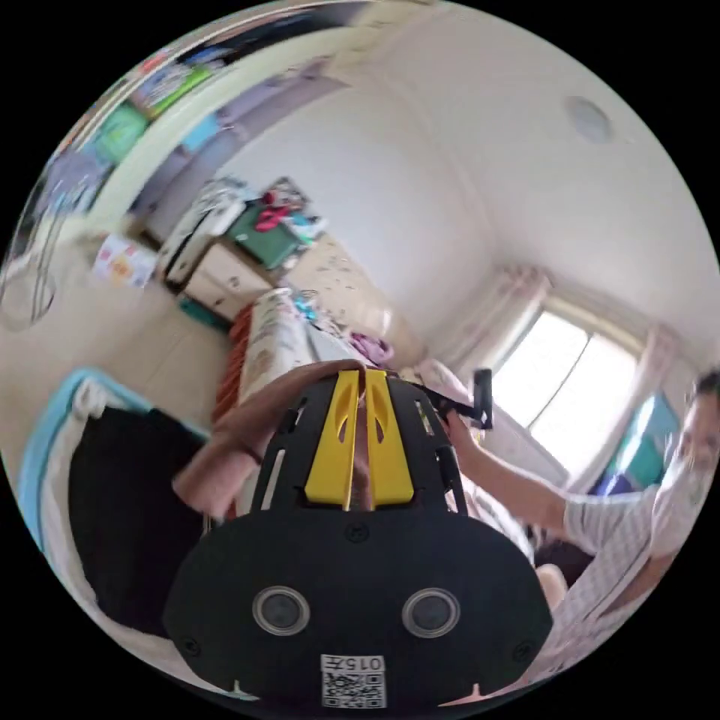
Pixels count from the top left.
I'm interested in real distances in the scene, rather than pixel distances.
<question>distance from point (x=517, y=382) to point (x=234, y=391)?</question>
<answer>approximately 2.66 metres</answer>
<question>distance from point (x=208, y=253) to point (x=498, y=385)?</question>
<answer>approximately 3.00 metres</answer>
<question>distance from point (x=225, y=266) to point (x=348, y=287)?</question>
<answer>approximately 1.16 metres</answer>
<question>What's the depth of point (x=454, y=322) in this frame?</question>
<answer>approximately 2.66 metres</answer>
